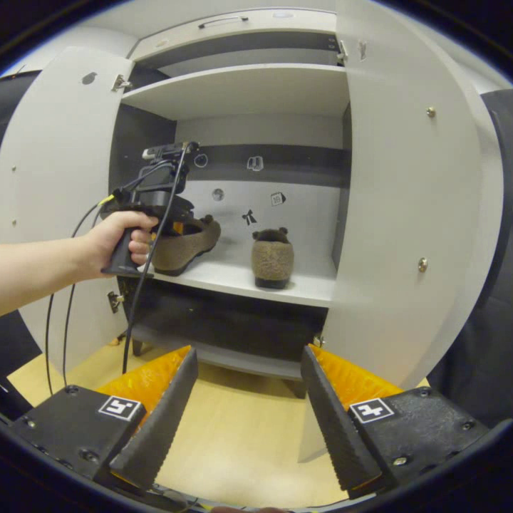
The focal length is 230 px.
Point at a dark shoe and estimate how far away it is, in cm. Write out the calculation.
Position in the image: (272, 248)
Edge pixels: (251, 258), (293, 258)
Span in the image = 293 - 251 = 42 px
Real span ≈ 6.9 cm
Depth = focal length * real span / span in the image = 230 * 6.9 / 42 = 37.8 cm
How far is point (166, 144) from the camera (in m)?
0.562
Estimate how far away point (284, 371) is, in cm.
40.2
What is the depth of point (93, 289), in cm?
40.1
